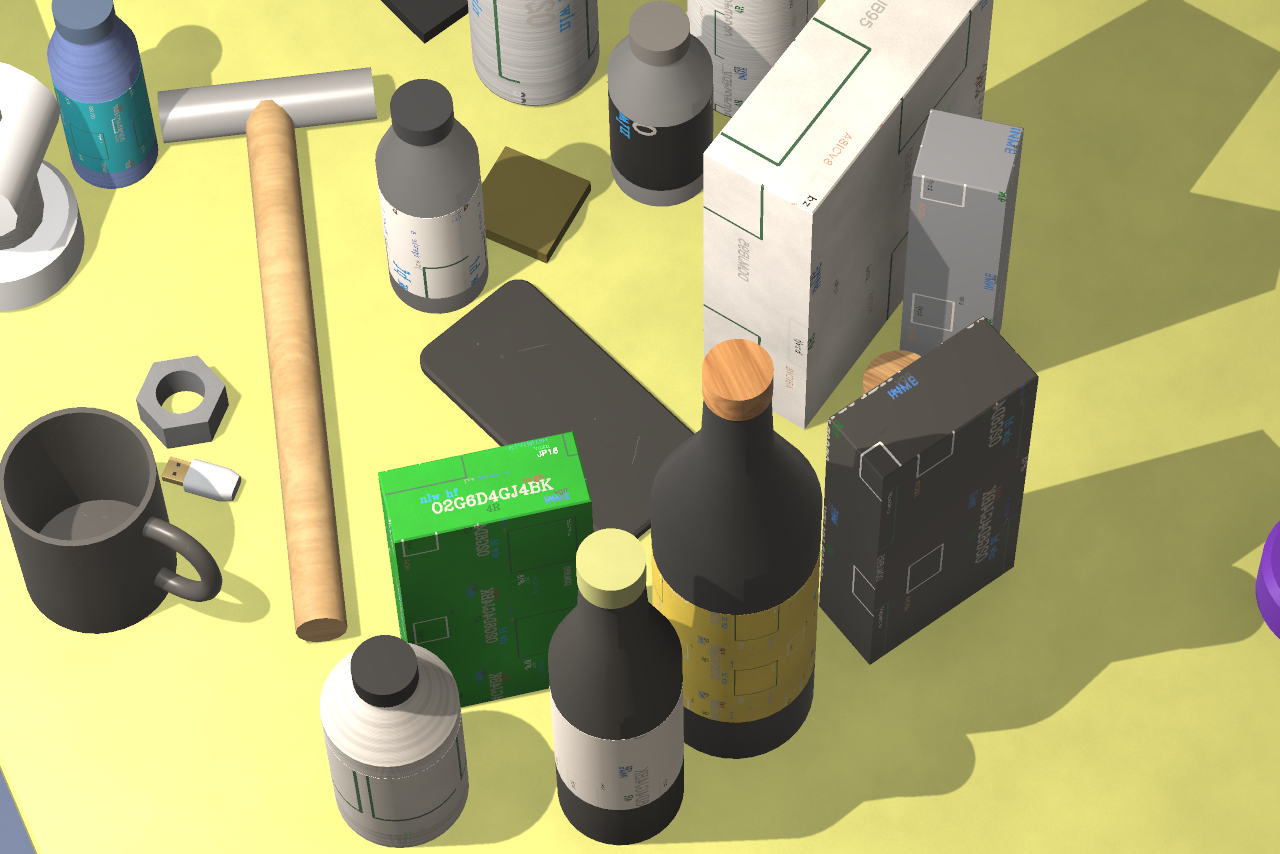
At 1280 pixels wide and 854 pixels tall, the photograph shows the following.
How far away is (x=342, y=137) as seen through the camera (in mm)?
2220

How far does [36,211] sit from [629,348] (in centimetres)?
30.3

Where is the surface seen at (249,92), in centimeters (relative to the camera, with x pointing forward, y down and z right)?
(220.3, -17.1, -20.0)

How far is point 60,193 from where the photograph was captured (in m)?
2.16

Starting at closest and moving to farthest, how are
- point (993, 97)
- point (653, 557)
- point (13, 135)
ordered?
point (653, 557) < point (13, 135) < point (993, 97)

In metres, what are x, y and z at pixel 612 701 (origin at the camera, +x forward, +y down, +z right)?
(1.896, 0.121, -0.012)

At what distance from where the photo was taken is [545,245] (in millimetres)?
2176

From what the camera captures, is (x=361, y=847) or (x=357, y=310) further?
(x=357, y=310)

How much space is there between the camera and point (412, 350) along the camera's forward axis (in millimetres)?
2157

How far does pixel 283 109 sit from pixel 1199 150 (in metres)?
0.47

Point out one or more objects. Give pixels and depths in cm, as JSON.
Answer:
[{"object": "bottle", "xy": [660, 107], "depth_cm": 212.1}]

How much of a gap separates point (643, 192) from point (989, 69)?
197 millimetres

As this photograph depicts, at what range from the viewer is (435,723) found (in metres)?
1.95

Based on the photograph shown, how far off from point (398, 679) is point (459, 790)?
0.11 metres

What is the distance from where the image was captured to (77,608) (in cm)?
205.8

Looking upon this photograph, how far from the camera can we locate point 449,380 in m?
2.14

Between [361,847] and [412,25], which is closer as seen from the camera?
[361,847]

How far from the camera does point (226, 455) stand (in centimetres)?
212.9
